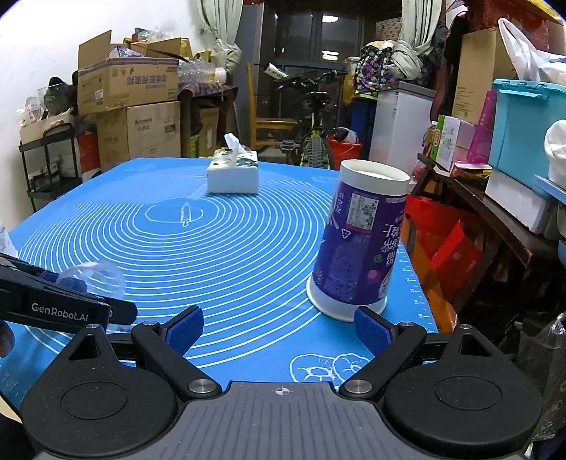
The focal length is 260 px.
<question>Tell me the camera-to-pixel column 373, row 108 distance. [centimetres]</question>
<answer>Approximately 179cm</answer>
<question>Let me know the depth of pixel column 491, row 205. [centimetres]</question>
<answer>Approximately 54cm</answer>
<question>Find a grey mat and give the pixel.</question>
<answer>The camera can't see the grey mat from here.</answer>
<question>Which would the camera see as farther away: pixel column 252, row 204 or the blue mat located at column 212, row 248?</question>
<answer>Pixel column 252, row 204</answer>
